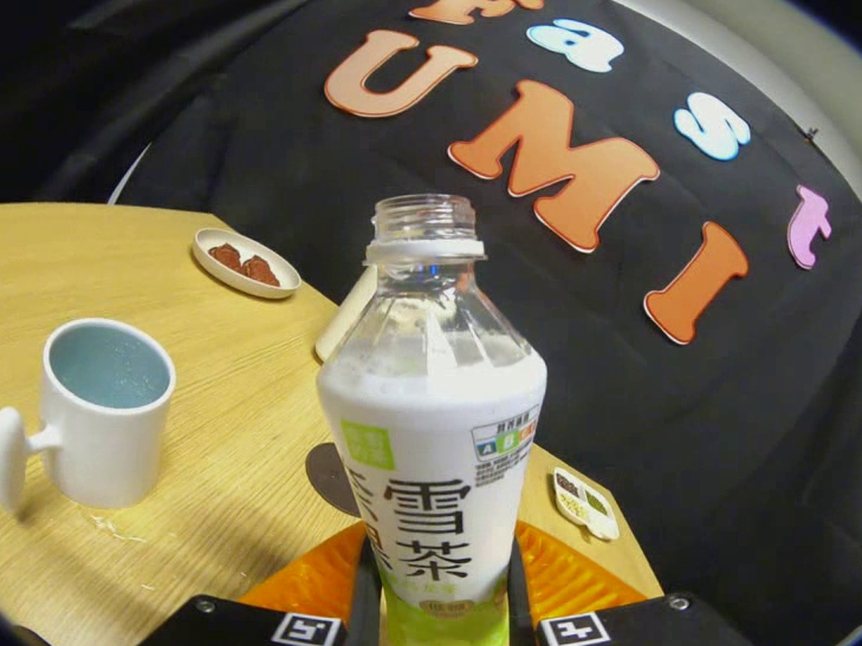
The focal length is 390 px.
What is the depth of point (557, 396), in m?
0.770
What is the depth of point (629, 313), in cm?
71.3
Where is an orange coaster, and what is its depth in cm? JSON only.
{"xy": [330, 478], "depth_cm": 32.5}
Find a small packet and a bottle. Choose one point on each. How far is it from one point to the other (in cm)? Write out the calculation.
Small packet: pixel (585, 503), depth ≈ 58.4 cm
Bottle: pixel (435, 442), depth ≈ 7.8 cm
Offset across the image ≈ 34.7 cm
Depth offset = 58.4 − 7.8 = 50.6 cm
Straight-line distance = √(offset across the image² + depth offset²) = √(34.7² + 50.6²) = 61.4 cm
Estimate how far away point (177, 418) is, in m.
0.269
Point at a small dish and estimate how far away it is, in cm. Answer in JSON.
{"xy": [246, 262], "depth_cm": 64.0}
